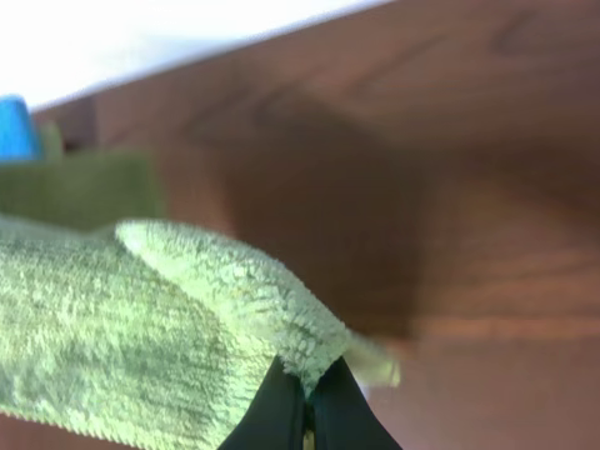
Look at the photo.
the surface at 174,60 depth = 51.1 centimetres
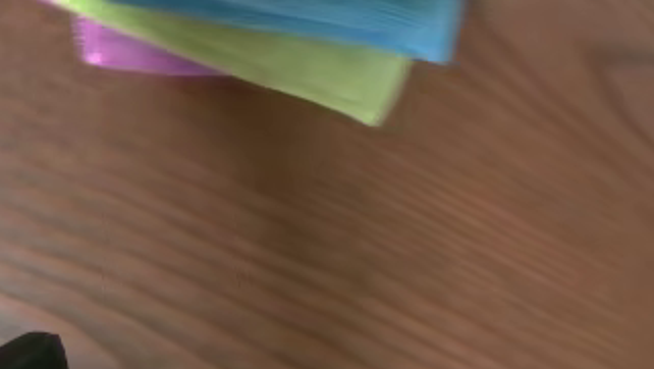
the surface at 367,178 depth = 34.4 centimetres
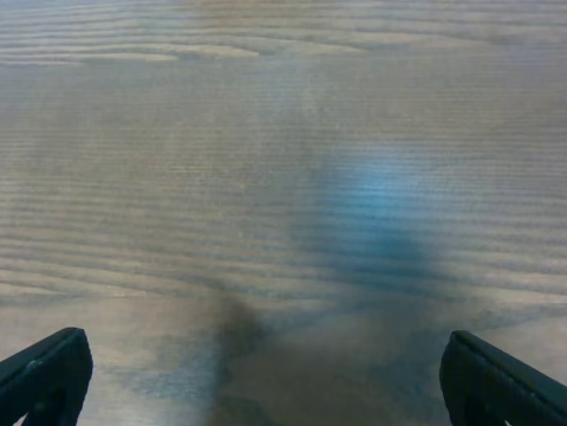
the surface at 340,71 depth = 26.5 centimetres
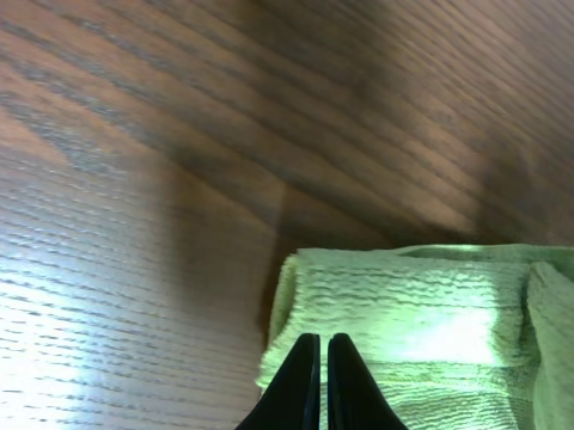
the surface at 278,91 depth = 16.0 centimetres
